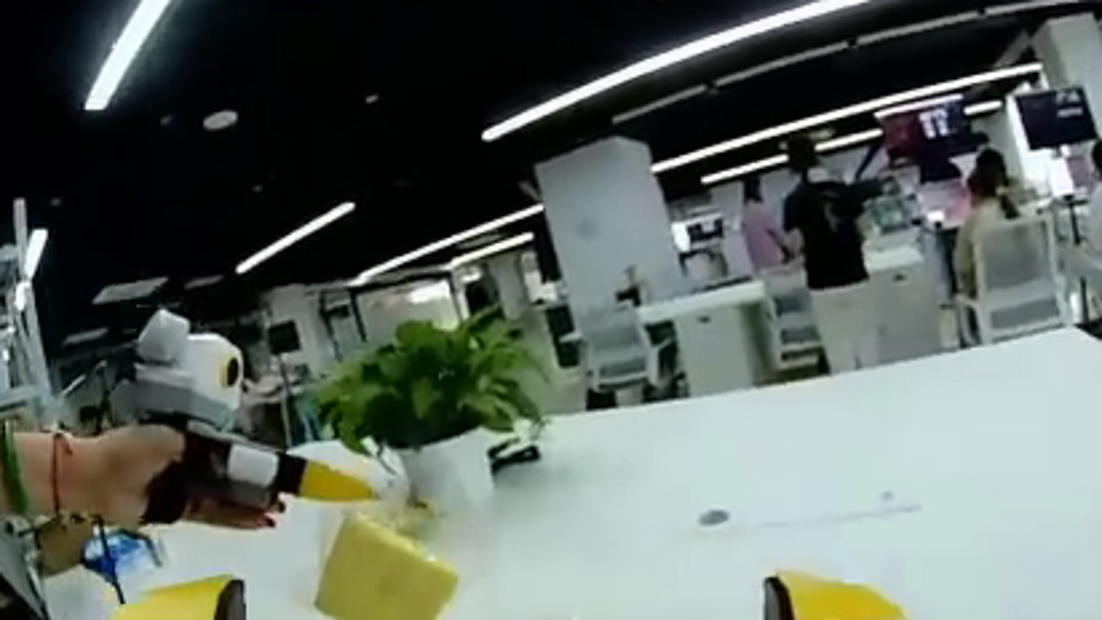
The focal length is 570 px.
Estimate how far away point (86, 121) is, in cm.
246.8
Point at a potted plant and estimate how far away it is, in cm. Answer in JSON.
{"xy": [431, 388], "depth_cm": 85.7}
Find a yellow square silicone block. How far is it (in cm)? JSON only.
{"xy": [383, 586], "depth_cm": 34.4}
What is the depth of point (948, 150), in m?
2.409
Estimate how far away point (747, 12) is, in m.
3.221
